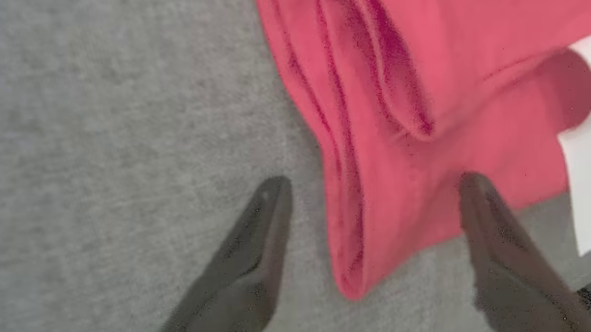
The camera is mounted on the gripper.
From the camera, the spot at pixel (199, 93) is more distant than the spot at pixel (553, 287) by 22 mm.
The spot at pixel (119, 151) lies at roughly 92 mm from the camera.
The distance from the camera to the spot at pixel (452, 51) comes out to 85 mm.
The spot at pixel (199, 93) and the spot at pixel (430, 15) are 46 mm apart.
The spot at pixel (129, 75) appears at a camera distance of 90 mm.
